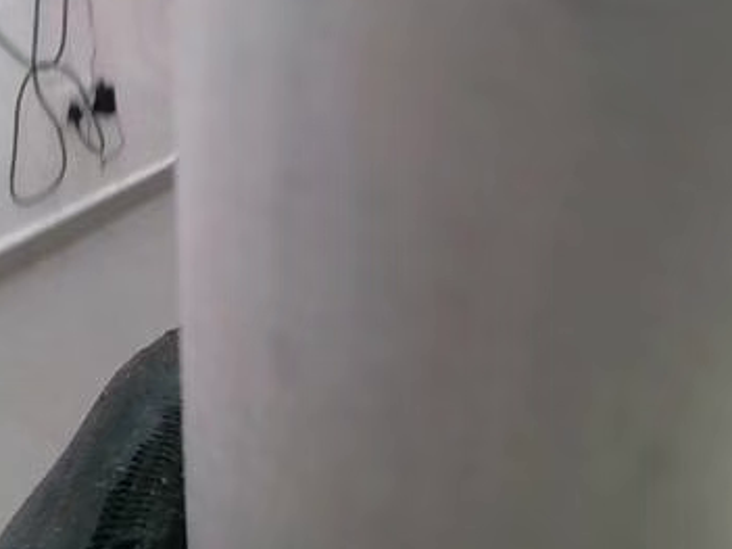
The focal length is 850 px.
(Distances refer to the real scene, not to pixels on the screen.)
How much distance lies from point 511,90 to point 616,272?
1.3 cm

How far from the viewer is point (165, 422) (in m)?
0.068

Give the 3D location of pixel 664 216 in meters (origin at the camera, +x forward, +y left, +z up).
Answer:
(0.051, -0.017, 0.003)

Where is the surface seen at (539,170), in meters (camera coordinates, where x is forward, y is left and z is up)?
(0.050, -0.010, 0.006)

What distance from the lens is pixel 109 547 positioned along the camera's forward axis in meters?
0.060

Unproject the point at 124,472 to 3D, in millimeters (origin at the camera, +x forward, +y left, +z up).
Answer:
(65, 19, -15)

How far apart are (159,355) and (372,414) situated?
0.098ft

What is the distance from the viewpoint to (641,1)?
0.046 metres

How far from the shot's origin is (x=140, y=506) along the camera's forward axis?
0.205ft

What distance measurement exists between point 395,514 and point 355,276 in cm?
1.7

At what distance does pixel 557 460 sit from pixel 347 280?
0.060ft

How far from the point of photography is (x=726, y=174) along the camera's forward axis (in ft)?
0.164

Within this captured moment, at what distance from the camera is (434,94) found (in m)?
0.049

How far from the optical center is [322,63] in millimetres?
50

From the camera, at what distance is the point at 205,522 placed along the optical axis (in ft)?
0.196

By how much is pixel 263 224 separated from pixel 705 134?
2.7cm

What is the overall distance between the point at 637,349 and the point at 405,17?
2.5cm

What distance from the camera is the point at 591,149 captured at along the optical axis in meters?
0.049
